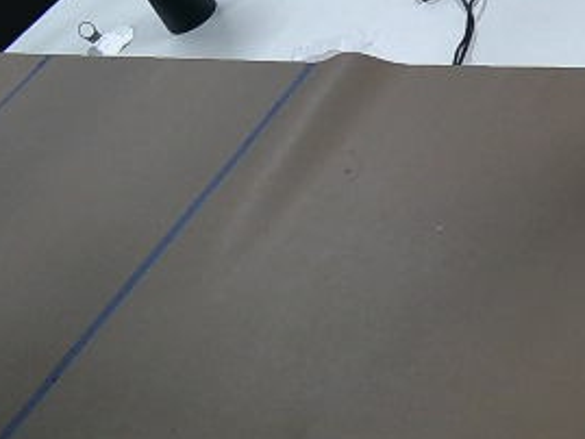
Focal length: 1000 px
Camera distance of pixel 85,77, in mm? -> I'd say 1047 mm.
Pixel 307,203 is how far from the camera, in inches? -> It's about 28.1 in away.
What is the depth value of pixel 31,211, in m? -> Its depth is about 0.897 m.
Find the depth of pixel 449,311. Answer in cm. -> 56.9 cm or so.
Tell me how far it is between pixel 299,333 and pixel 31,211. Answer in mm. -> About 366 mm apart.
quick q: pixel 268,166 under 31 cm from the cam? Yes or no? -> No
